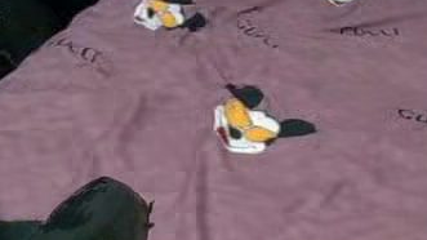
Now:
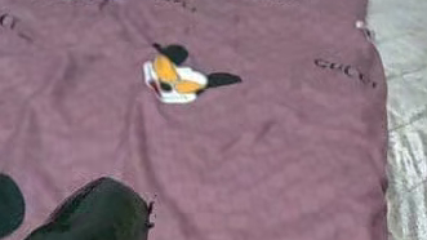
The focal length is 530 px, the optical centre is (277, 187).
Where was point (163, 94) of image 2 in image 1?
[231, 142]
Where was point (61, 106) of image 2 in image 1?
[125, 151]
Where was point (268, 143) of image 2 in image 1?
[337, 208]
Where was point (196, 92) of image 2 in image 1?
[266, 141]
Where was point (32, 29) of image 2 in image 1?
[112, 63]
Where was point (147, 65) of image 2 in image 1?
[219, 108]
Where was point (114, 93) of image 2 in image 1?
[180, 139]
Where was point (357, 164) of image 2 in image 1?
out of view
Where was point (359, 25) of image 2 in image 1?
out of view
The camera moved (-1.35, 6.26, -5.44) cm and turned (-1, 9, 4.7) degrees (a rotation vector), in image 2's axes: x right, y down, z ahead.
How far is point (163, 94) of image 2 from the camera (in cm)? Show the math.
Same point in image 1: (231, 142)
Lens distortion: small
Without the rotation = (231, 142) rotated by (1, -9, -4.7) degrees = (141, 139)
Shift in y = 139 - 94 = 45 px
Pixels from centre = 139 - 187 = -48 px
Depth = (focal length * move down - pixels from centre * move ahead) / shift = (530 * 6.26 - (-48) * (-5.44)) / 45 = (3317.8 - 261.12) / 45 = 3056.68 / 45 = 67.9 cm
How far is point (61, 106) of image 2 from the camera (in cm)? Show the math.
Same point in image 1: (125, 151)
Lens distortion: small
Without the rotation = (125, 151) rotated by (1, -9, -4.7) degrees = (27, 156)
Shift in y = 156 - 106 = 50 px
Pixels from centre = 156 - 187 = -31 px
Depth = (focal length * move down - pixels from centre * move ahead) / shift = (530 * 6.26 - (-31) * (-5.44)) / 50 = (3317.8 - 168.64) / 50 = 3149.16 / 50 = 63.0 cm
